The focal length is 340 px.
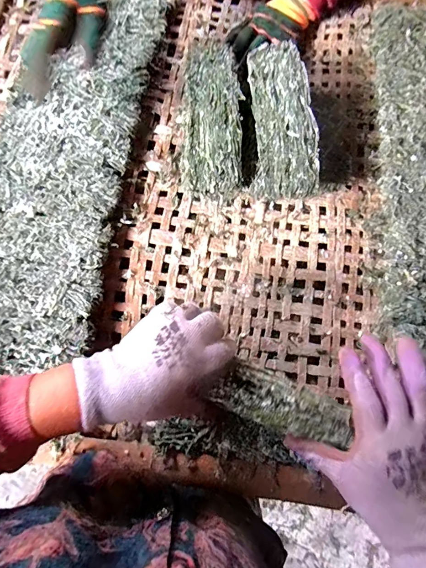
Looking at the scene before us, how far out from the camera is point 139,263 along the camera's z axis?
43.5 cm

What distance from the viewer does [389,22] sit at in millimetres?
527

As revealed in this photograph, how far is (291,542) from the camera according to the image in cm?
112.7

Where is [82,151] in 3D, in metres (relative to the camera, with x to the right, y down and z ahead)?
(-0.179, -0.182, 0.470)

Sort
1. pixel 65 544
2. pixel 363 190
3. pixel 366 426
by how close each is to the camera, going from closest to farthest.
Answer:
pixel 65 544, pixel 366 426, pixel 363 190

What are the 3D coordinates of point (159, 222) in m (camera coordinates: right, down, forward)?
(-0.071, -0.082, 0.454)

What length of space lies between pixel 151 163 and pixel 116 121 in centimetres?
7.7

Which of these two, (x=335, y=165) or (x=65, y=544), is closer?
(x=65, y=544)

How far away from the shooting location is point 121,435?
392mm

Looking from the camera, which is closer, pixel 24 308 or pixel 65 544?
pixel 65 544

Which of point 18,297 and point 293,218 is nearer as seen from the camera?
point 18,297

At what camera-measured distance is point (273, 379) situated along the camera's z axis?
0.324 meters

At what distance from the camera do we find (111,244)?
16.87 inches

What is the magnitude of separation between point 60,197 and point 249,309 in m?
0.284

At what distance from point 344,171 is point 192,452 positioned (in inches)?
15.40

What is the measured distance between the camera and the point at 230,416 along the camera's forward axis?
1.244ft

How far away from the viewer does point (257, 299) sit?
0.434 metres

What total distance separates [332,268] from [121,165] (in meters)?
0.311

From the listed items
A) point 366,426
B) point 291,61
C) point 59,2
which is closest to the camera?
point 366,426

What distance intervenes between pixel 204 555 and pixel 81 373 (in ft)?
0.561

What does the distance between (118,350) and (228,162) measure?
0.780 ft

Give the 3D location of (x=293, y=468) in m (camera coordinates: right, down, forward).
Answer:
(0.090, 0.206, 0.378)

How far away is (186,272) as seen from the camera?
0.439m
